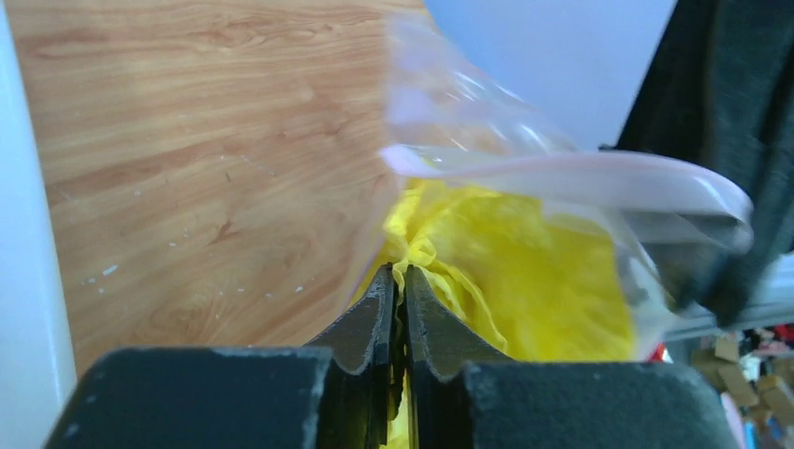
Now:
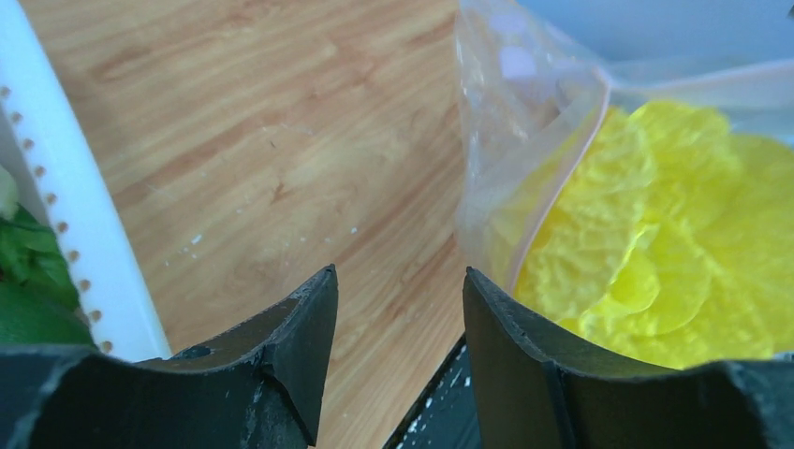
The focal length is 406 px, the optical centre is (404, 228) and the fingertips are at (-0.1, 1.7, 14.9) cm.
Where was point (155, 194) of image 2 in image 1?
[69, 204]
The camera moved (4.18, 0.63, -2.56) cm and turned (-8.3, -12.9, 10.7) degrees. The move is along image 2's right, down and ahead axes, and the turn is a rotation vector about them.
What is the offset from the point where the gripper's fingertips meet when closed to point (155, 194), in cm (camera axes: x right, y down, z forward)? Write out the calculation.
In image 1: (69, 204)
Lens distortion: small
With the camera's turn undone = (69, 204) rotated by (8.3, 12.9, -10.7) degrees = (194, 199)
Parallax in x = 194 - 155 = 39 px
Pixels from centre = 194 - 404 = -210 px
Depth = (focal length * move right - pixels from centre * move ahead) / parallax = (406 * 4.18 - (-210) * (-2.56)) / 39 = (1697.08 - 537.6) / 39 = 1159.48 / 39 = 29.7 cm
Right of the camera: about -18.4 cm
Down from the camera: about -2.5 cm
Offset = (right, down, depth) - fingertips = (-18.4, -2.5, 29.7) - (-0.1, 1.7, 14.9) = (-18.3, -4.2, 14.8) cm
Between the fingers? no
